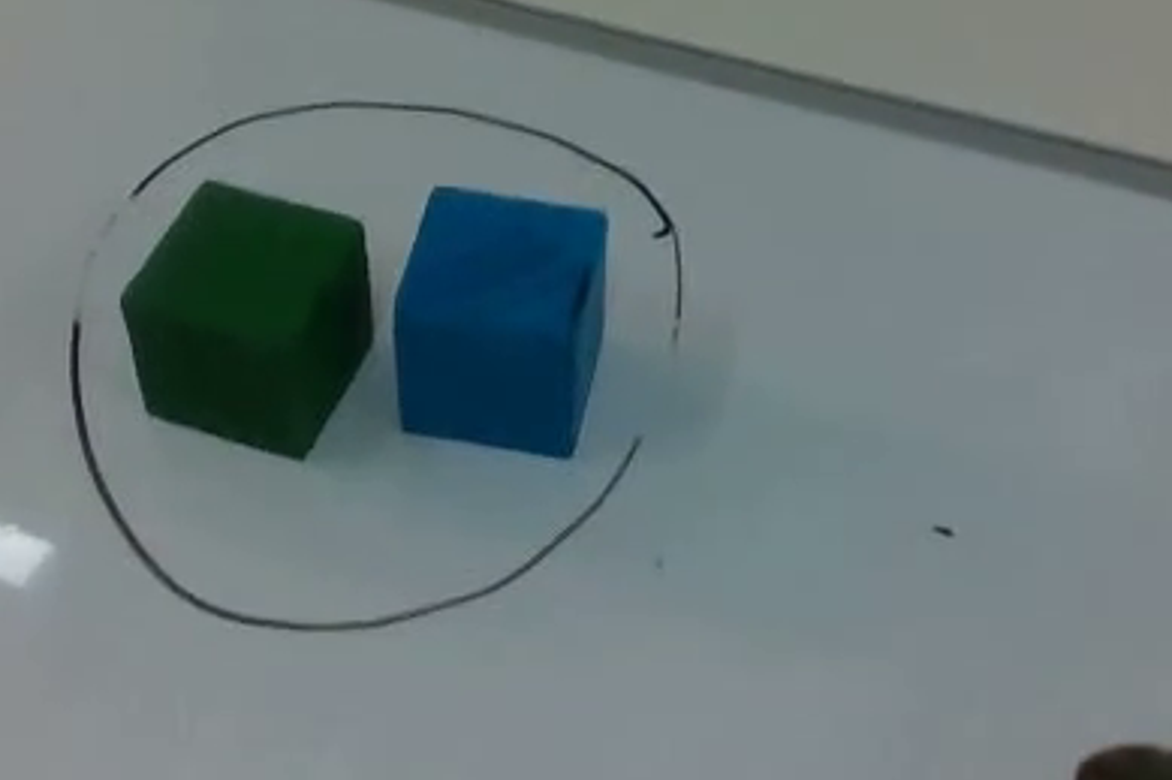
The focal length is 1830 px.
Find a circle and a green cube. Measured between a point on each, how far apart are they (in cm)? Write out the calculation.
Circle: at (381, 531), depth ≈ 48.3 cm
Green cube: at (248, 305), depth ≈ 47.0 cm
Difference across the image ≈ 6.8 cm
Depth difference = 48.3 - 47.0 = 1.3 cm
Distance = sqrt(difference across the image^2 + depth difference^2) = sqrt(6.8^2 + 1.3^2) = 6.9 cm
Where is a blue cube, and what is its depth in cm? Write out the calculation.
Position in the image: (501, 290)
Edge pixels: (479, 445), (517, 201)
Apparent span = sqrt((517 - 479)^2 + (445 - 201)^2) = 247 px
True span ≈ 6.7 cm
Depth = focal length * true span / apparent span = 1830 * 6.7 / 247 = 49.6 cm
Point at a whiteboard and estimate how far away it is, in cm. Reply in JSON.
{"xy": [917, 522], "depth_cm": 48.5}
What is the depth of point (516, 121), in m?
0.595
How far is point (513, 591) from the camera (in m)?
0.470
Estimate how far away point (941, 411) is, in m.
0.511
